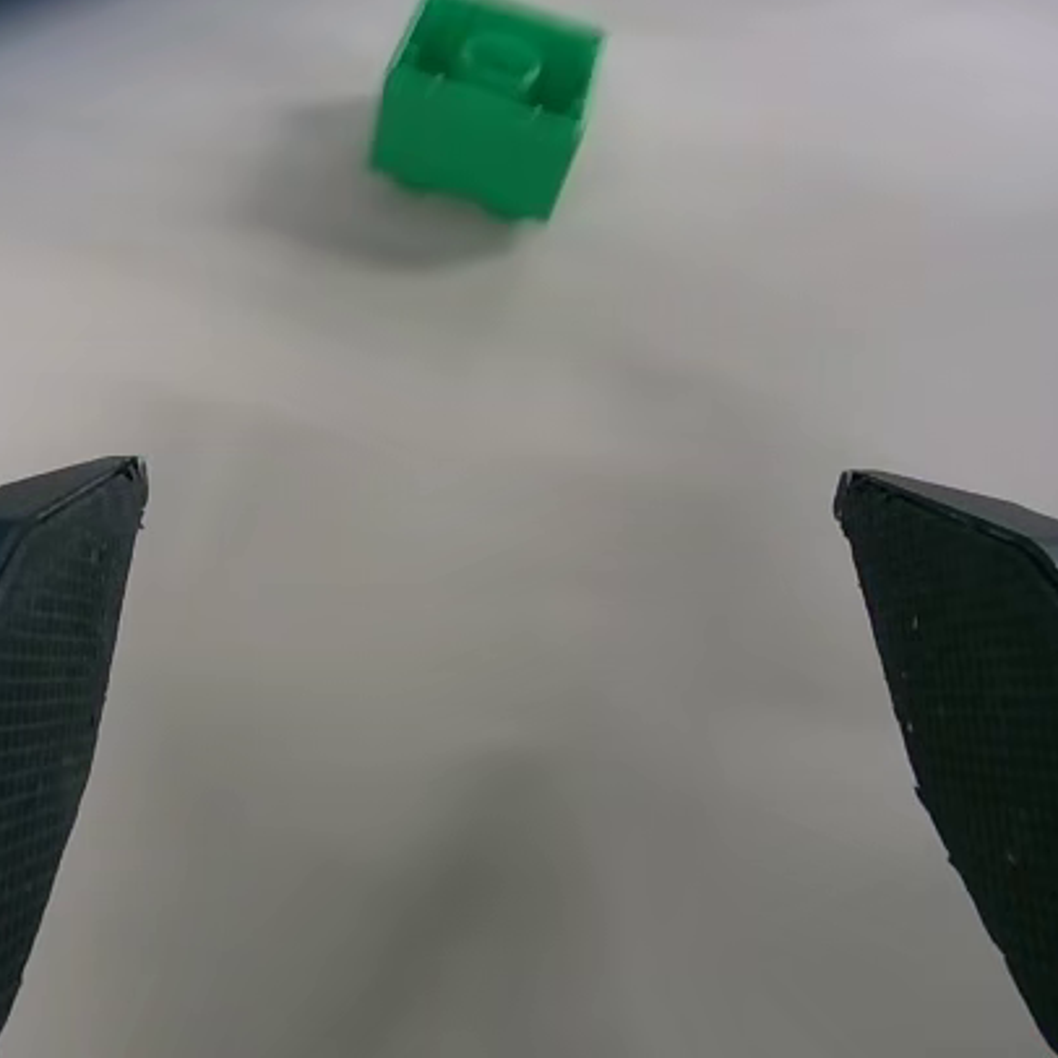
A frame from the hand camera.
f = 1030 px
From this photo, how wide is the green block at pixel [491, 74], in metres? 0.032 m, roughly.
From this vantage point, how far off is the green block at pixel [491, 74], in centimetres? 16.3 cm, roughly.
